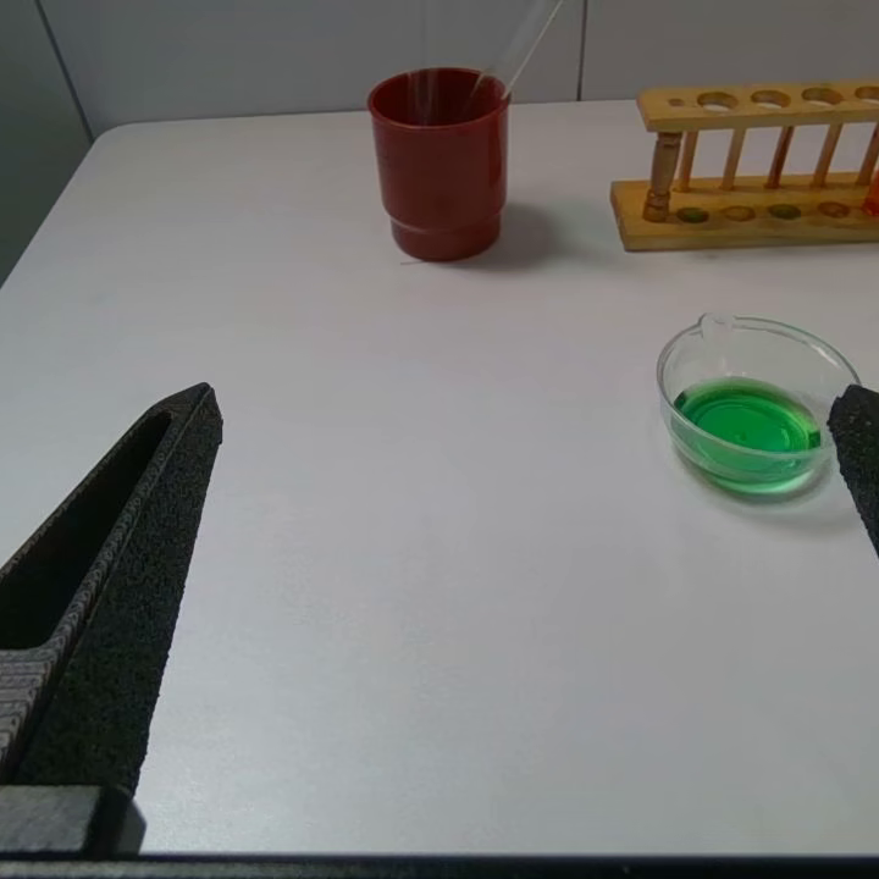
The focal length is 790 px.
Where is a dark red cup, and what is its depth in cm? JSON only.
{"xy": [444, 148], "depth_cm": 43.0}
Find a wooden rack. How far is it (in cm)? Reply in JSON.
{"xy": [683, 211], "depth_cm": 49.8}
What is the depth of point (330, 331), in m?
0.446
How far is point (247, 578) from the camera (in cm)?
33.7
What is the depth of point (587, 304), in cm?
45.7
